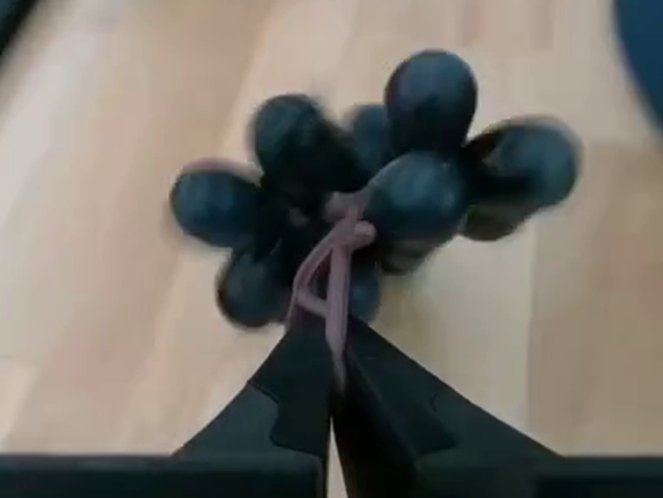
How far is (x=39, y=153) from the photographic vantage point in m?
0.271

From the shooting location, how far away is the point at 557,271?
0.206 m

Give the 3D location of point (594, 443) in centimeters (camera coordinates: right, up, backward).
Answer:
(7.8, -5.8, -18.0)

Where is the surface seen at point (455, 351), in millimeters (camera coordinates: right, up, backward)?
(41, -34, -199)

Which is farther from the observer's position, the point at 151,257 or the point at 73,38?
the point at 73,38

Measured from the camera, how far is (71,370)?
0.215 metres

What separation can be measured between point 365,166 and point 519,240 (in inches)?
3.86

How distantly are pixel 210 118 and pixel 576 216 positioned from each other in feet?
0.524

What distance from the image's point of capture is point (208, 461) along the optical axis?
36 mm

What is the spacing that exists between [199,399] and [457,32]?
193 mm

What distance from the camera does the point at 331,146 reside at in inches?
5.20

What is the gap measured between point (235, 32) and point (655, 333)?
225 mm

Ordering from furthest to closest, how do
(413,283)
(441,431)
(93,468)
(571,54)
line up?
1. (571,54)
2. (413,283)
3. (441,431)
4. (93,468)

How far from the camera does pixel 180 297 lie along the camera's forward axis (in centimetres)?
22.3

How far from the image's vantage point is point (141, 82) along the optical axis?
0.283m

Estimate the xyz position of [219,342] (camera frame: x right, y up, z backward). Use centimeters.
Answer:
(-4.2, -3.5, -21.2)

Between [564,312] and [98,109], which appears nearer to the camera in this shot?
[564,312]

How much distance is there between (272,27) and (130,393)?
0.188m

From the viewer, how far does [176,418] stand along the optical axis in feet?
0.659

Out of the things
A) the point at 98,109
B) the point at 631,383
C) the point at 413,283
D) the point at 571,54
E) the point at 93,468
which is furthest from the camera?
the point at 98,109

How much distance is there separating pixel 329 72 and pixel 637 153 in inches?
5.09

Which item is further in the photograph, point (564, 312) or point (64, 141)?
point (64, 141)

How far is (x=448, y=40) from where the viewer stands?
0.263 metres
